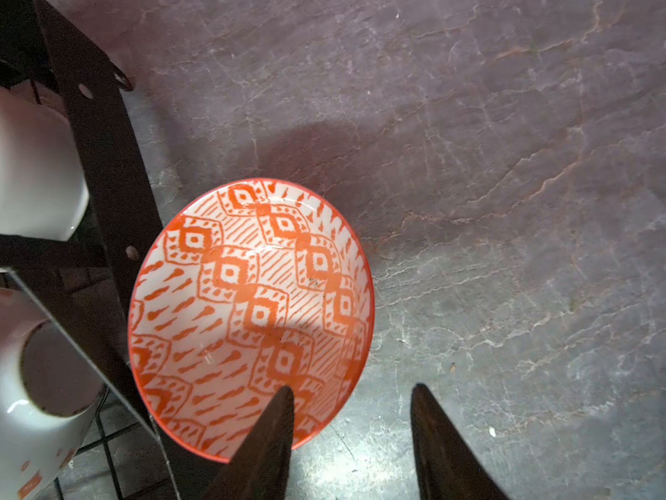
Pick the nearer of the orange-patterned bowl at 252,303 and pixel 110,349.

pixel 110,349

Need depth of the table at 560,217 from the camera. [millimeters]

191

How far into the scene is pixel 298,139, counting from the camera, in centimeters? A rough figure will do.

21

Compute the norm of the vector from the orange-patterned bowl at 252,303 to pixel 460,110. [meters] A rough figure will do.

0.20

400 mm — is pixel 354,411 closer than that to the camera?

Yep

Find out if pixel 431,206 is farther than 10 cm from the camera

Yep

